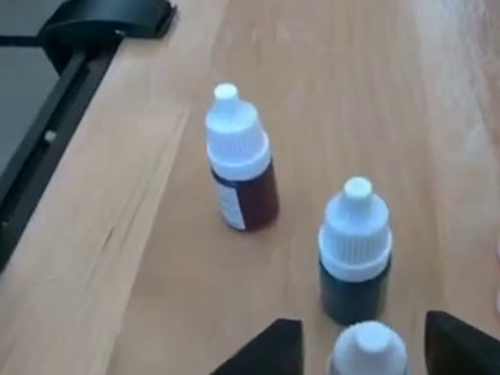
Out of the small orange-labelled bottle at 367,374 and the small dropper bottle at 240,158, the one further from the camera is the small dropper bottle.
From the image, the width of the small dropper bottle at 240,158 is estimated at 0.7 inches.
